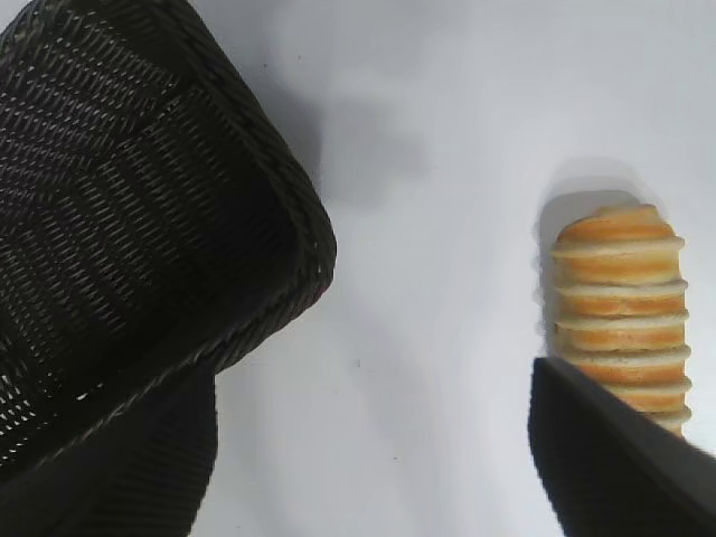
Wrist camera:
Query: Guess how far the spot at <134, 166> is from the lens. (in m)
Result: approximately 0.353 metres
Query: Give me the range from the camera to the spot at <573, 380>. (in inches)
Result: approximately 4.1 inches
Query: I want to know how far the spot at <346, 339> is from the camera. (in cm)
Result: approximately 34.7 centimetres
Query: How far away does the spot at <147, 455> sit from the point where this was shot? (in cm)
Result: approximately 8.8 centimetres
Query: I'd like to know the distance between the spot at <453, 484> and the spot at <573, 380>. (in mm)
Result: approximately 259 millimetres
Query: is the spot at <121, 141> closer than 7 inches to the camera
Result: no
